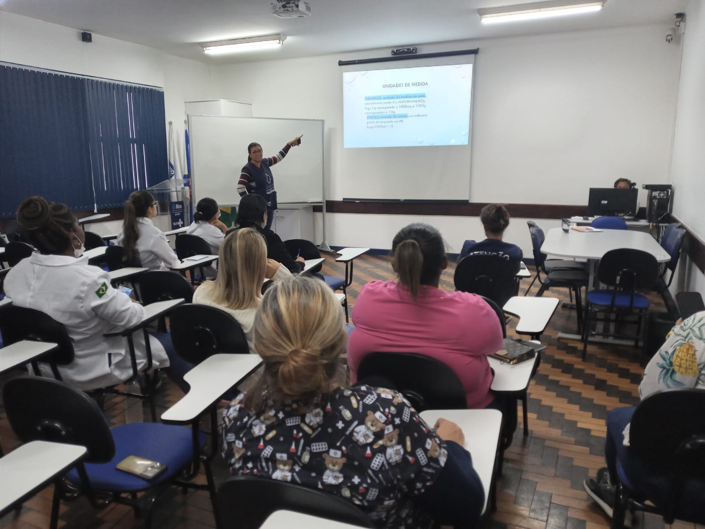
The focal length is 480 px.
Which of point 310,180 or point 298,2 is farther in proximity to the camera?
point 310,180

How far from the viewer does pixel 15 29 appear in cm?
493

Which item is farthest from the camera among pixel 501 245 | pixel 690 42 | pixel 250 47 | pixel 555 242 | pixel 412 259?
pixel 250 47

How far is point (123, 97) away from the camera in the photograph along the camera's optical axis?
6.14 meters

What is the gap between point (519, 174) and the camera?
246 inches

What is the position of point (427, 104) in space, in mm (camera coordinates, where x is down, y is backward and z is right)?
(-2160, -6480, 1013)

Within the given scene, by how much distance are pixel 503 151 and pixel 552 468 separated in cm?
488

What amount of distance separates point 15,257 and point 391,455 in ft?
12.7

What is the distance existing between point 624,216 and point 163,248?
478 cm

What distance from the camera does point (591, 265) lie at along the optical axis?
3521mm

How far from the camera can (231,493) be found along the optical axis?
928mm

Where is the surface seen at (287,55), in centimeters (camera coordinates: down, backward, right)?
(-305, -702, -96)

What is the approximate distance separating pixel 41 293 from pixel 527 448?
227 cm

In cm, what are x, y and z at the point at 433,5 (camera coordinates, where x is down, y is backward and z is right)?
(-255, -473, 80)

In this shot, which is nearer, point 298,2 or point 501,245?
point 501,245

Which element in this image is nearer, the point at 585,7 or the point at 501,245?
the point at 501,245

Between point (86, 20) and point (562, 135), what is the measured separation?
18.5 feet

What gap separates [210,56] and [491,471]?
7343 mm

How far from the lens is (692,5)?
15.0ft

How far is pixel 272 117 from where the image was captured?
742 cm

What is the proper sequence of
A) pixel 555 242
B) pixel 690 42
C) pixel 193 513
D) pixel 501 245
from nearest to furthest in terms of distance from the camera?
1. pixel 193 513
2. pixel 501 245
3. pixel 555 242
4. pixel 690 42

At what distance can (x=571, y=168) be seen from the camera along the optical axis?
19.7 ft

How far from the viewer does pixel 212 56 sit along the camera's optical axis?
7059 mm
